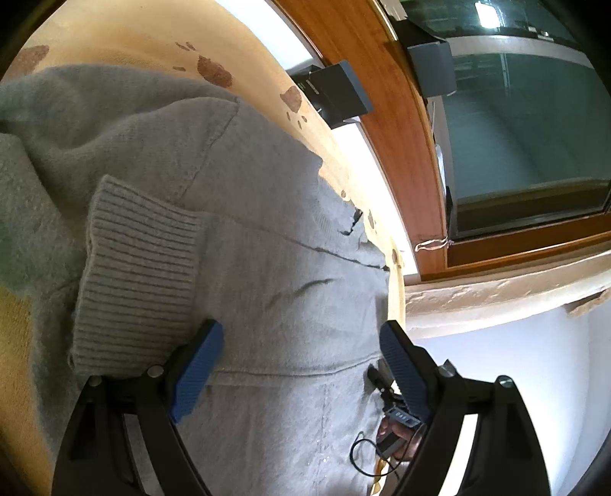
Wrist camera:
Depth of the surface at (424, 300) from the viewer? Somewhere near 84.7 centimeters.
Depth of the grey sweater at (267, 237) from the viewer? Somewhere near 16.1 centimeters.
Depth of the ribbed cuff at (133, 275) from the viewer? Somewhere near 7.8 centimeters.
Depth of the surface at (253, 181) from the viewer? Somewhere near 15.2 centimeters.
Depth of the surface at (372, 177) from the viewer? Somewhere near 44.0 centimeters.
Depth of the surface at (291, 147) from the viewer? Somewhere near 18.9 centimeters.
